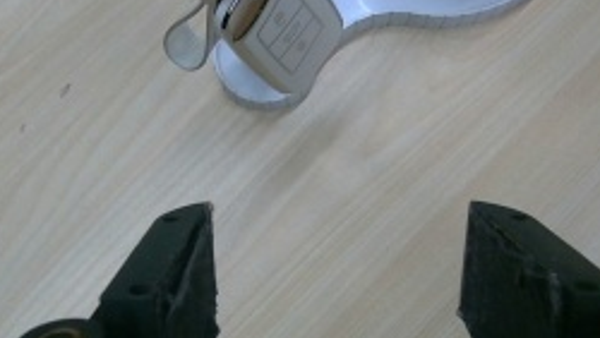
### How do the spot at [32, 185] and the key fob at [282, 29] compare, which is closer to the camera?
The key fob at [282, 29].

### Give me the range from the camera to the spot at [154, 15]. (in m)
Approximately 0.32 m.

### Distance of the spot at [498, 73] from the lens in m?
Approximately 0.31 m.

